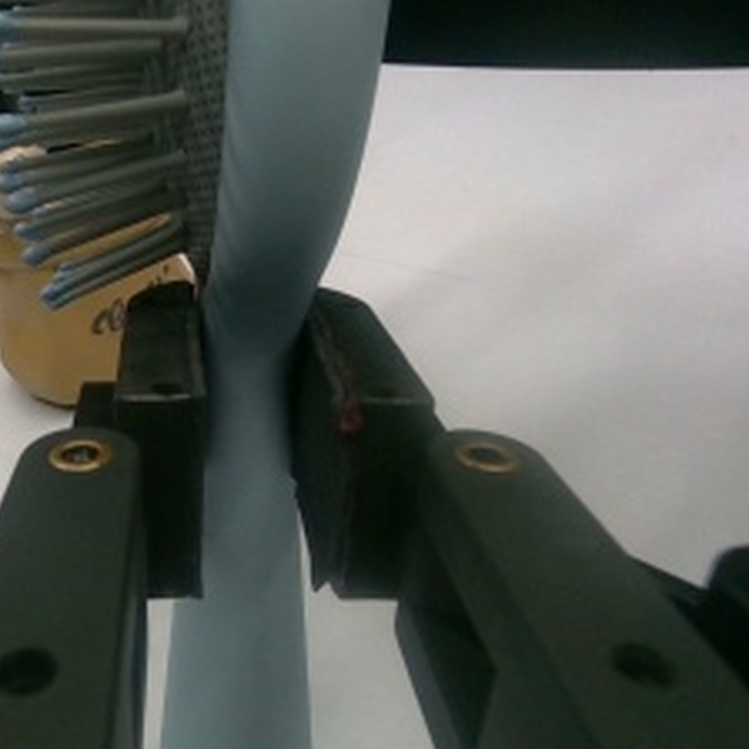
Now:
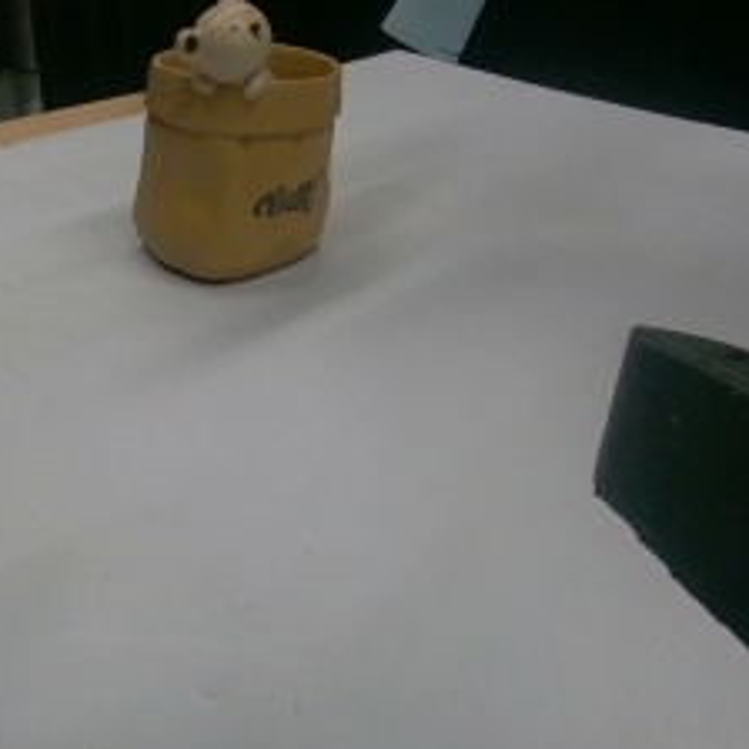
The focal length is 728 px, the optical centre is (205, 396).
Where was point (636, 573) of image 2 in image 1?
hidden
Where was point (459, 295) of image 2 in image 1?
hidden
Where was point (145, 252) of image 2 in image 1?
[16, 384]
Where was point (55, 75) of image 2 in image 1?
hidden
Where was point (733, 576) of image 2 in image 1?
on the gripper
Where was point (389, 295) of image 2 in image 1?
hidden
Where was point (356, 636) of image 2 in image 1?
out of view
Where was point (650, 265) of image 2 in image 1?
[568, 275]
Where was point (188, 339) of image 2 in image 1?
hidden
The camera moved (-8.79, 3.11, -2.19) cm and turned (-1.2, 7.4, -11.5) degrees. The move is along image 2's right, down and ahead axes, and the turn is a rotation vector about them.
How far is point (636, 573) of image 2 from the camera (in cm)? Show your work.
Match in image 1: hidden, so can't triangulate
Depth by eye ≈ 18.4 cm
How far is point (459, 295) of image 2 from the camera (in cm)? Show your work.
Match in image 1: hidden, so can't triangulate
Depth by eye ≈ 29.9 cm
